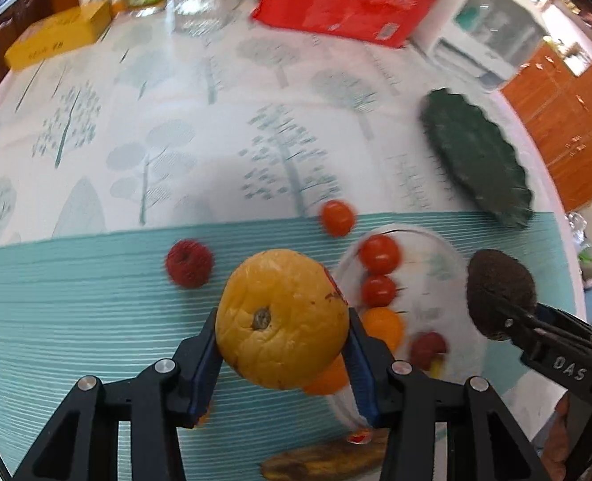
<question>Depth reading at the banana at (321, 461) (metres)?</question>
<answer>0.134 metres</answer>
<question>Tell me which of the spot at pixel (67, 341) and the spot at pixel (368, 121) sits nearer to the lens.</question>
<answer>The spot at pixel (67, 341)</answer>
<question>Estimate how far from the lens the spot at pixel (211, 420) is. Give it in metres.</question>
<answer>0.152 metres</answer>
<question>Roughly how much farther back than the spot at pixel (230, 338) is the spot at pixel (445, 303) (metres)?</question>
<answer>0.148 metres</answer>
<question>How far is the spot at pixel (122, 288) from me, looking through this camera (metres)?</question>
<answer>0.165 metres</answer>
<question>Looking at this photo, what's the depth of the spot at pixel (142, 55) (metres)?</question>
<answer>0.246 metres</answer>
